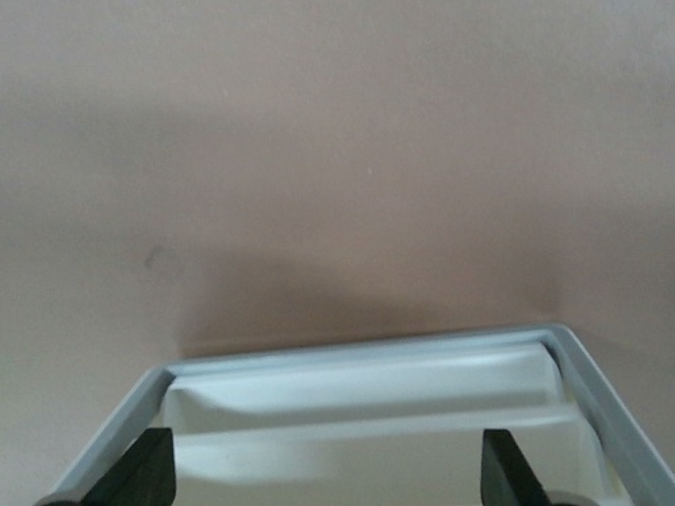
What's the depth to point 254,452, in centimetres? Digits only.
28.5
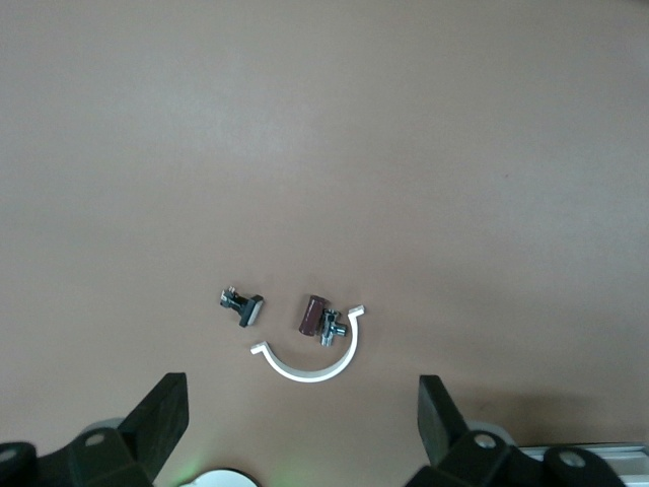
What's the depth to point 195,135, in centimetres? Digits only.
62.3
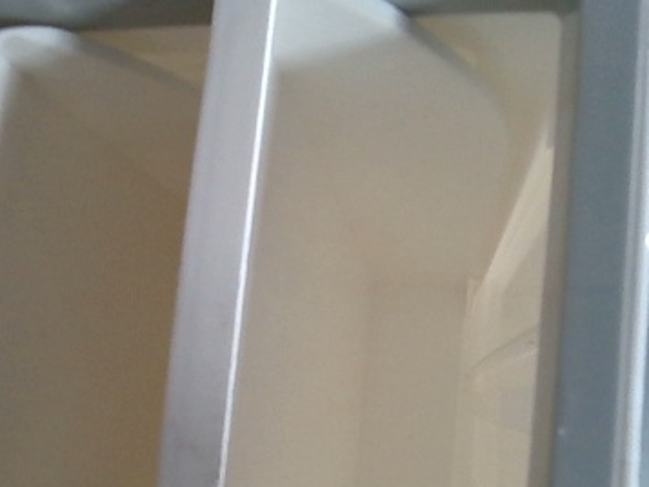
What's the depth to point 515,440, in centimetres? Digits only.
20.0
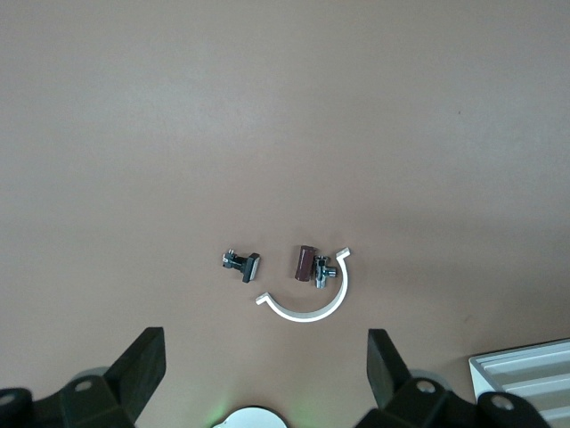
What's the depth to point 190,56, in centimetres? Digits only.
59.5
